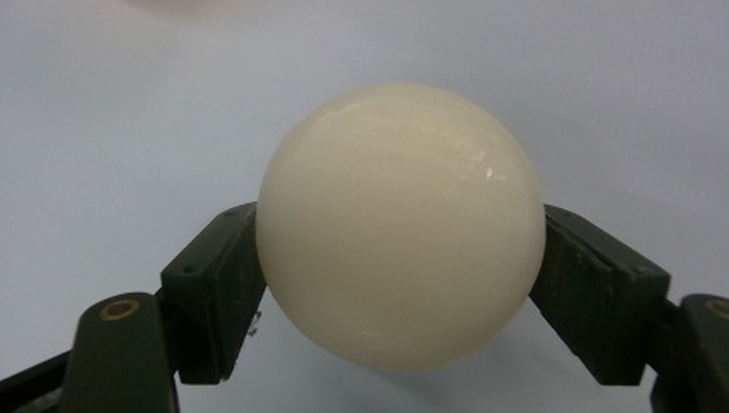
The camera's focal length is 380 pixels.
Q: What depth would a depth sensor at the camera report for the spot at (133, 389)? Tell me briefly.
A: Its depth is about 4.8 cm.
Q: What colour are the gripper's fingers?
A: The gripper's fingers are black or very dark grey.
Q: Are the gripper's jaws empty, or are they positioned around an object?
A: The jaws are positioned around a rounded object.
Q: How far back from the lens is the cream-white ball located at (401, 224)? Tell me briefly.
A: It's about 7.8 cm away.
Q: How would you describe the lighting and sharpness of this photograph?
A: Dim, soft lighting with slightly soft focus.
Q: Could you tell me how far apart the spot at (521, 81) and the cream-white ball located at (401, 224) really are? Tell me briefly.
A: Just about 9.2 cm.
